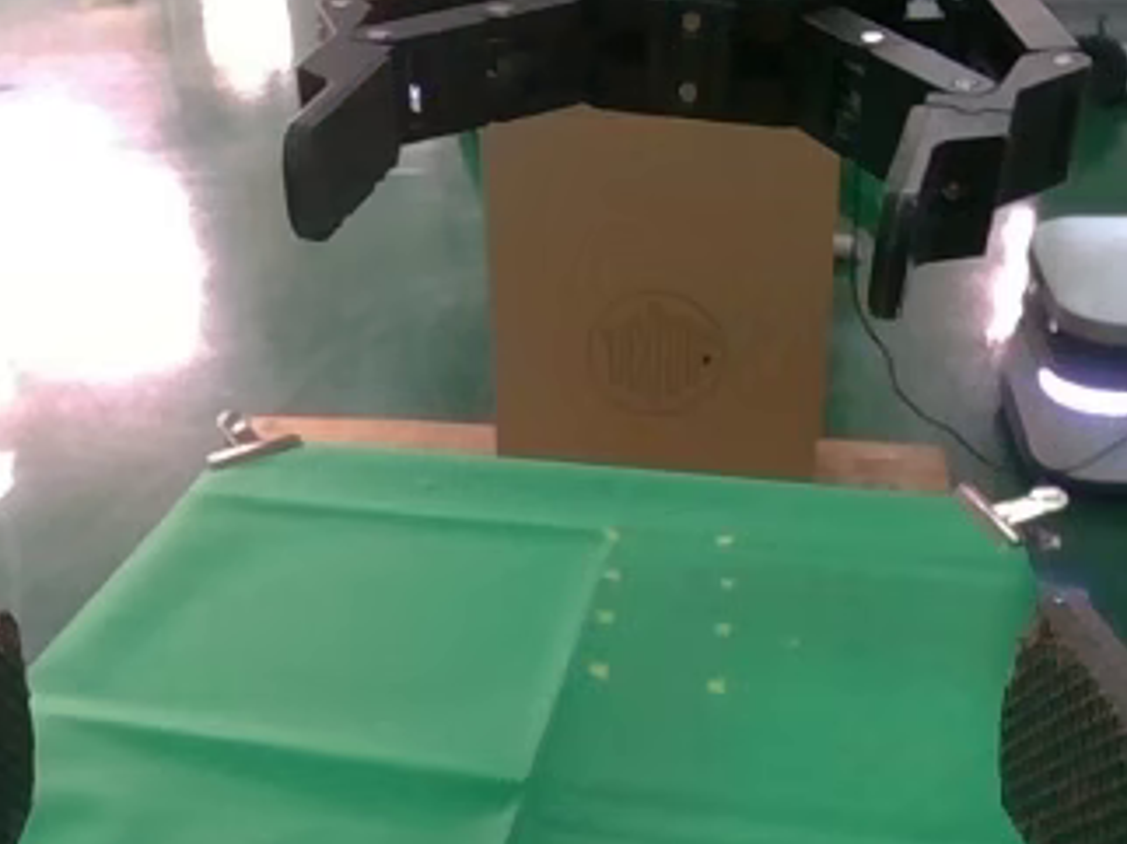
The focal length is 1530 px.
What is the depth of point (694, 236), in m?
1.91
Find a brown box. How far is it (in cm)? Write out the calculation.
Location: (656, 218)
Edges: (490, 277), (831, 307)
Size in pixels = √((831 - 490)² + (307 - 277)²) = 342 px
Actual size ≈ 43.7 cm
Depth = focal length · actual size / size in pixels = 1530 · 43.7 / 342 = 195.5 cm
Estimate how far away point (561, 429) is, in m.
2.09
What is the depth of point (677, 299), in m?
1.96
